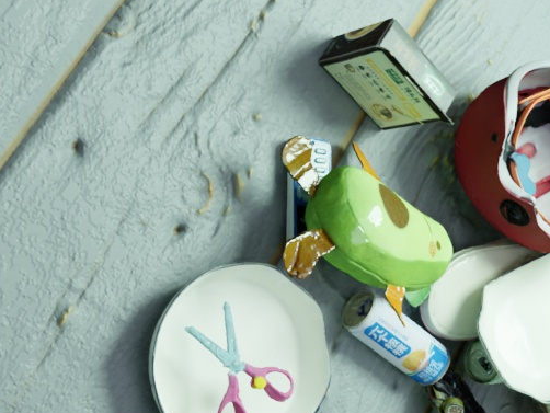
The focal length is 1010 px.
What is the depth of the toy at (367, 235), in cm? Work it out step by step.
Edge pixels: (289, 139), (421, 302)
Real span across the line of sight ≈ 22.0 cm
Span in the image = √((421 - 289)² + (302 - 139)²) = 210 px
Depth = focal length · real span / span in the image = 1010 · 22.0 / 210 = 105.8 cm
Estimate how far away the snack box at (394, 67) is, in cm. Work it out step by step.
Edge pixels: (360, 28), (448, 122)
Real span across the line of sight ≈ 13.8 cm
Span in the image = √((448 - 360)² + (122 - 28)²) = 129 px
Depth = focal length · real span / span in the image = 1010 · 13.8 / 129 = 108.0 cm
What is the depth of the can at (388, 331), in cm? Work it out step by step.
Edge pixels: (346, 300), (444, 374)
Real span across the line of sight ≈ 13.9 cm
Span in the image = √((444 - 346)² + (374 - 300)²) = 123 px
Depth = focal length · real span / span in the image = 1010 · 13.9 / 123 = 114.1 cm
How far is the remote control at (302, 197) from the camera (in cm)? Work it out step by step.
Edge pixels: (327, 140), (286, 238)
Real span across the line of sight ≈ 11.3 cm
Span in the image = √((327 - 286)² + (238 - 140)²) = 106 px
Depth = focal length · real span / span in the image = 1010 · 11.3 / 106 = 107.7 cm
